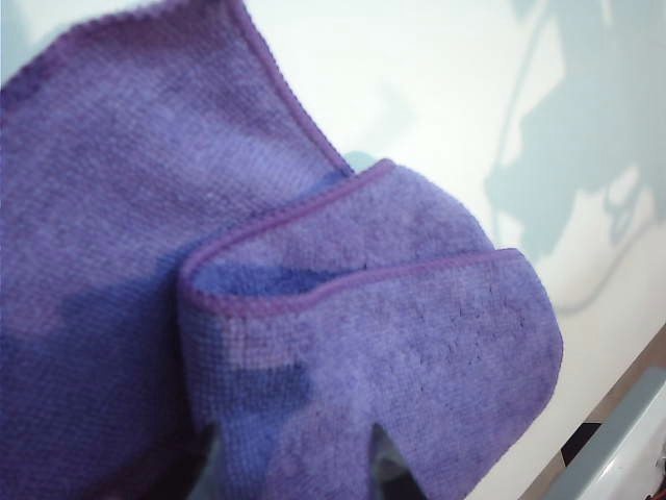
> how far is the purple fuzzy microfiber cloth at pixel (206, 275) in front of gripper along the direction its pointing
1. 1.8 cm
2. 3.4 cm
2.
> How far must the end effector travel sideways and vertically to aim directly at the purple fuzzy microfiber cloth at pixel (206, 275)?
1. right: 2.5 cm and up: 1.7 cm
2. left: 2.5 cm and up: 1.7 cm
2.
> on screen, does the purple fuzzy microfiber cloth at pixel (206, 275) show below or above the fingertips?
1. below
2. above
2.
